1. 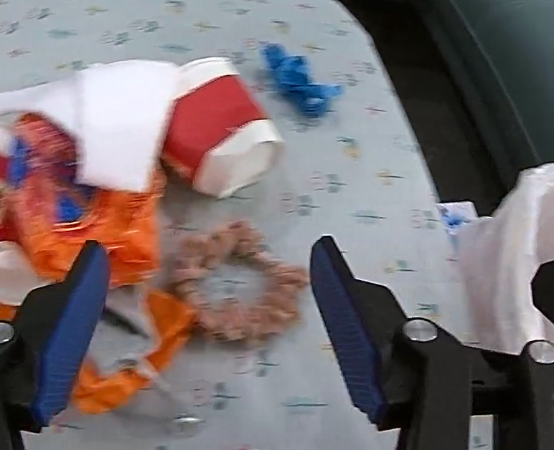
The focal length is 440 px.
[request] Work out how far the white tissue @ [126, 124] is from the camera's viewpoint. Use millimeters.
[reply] 226 millimeters, roughly.
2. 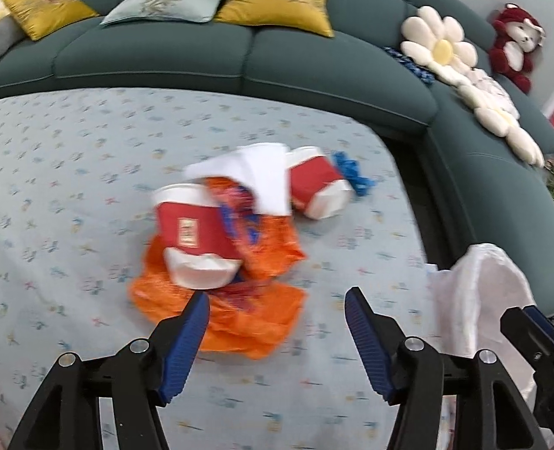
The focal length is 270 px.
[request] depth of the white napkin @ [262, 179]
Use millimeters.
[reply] It's roughly 254 millimeters from the lens.
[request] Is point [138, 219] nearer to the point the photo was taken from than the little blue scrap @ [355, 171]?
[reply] yes
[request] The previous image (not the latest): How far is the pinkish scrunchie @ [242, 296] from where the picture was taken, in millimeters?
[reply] The pinkish scrunchie @ [242, 296] sits about 257 millimeters away.
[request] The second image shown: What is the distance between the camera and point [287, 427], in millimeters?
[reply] Its depth is about 181 millimeters.
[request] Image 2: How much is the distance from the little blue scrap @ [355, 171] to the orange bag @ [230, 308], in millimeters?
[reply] That's roughly 243 millimeters.
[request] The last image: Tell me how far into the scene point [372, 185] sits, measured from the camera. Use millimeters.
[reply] 359 millimeters.
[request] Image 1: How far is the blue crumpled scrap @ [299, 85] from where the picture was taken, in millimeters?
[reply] Its depth is about 326 millimeters.
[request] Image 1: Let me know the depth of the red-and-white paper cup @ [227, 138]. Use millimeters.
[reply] The red-and-white paper cup @ [227, 138] sits about 251 millimeters away.
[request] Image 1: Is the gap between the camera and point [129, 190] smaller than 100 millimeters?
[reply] no
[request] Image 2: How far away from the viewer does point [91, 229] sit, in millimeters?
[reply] That's 237 millimeters.
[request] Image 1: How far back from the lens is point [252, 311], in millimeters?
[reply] 242 millimeters from the camera.
